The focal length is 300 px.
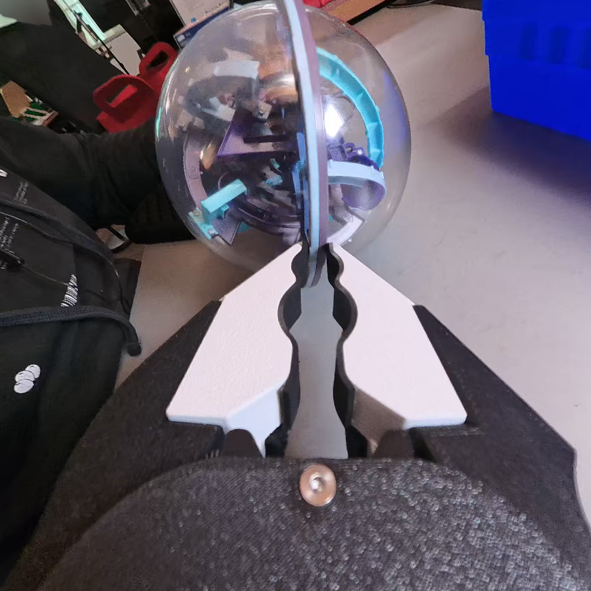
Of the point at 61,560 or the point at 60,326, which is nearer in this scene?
the point at 61,560

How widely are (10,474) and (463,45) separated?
24.17 inches

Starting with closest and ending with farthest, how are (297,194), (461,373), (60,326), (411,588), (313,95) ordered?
(411,588), (461,373), (313,95), (297,194), (60,326)

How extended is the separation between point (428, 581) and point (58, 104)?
133.8 centimetres

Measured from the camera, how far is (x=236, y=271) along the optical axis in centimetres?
29.0

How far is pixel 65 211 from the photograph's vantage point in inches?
13.55

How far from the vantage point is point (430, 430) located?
0.062 m

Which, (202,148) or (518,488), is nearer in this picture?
(518,488)

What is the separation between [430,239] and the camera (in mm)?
214

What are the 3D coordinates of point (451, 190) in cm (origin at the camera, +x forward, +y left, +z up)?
(23.2, -12.9, 8.8)

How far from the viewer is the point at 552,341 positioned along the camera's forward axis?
14.8cm

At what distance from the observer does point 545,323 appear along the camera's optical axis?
154 millimetres

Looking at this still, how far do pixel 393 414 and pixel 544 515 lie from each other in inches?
1.08

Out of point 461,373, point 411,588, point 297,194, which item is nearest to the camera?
point 411,588

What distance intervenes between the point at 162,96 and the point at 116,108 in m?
1.057

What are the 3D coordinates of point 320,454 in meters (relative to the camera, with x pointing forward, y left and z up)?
(0.171, -0.015, -0.084)

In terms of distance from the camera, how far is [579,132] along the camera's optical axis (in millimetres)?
201

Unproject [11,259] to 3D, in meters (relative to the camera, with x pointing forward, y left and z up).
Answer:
(0.255, 0.219, 0.030)

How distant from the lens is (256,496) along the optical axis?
0.169 ft

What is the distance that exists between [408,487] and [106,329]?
0.972 ft

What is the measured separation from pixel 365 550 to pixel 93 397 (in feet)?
0.889

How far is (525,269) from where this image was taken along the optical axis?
172 millimetres
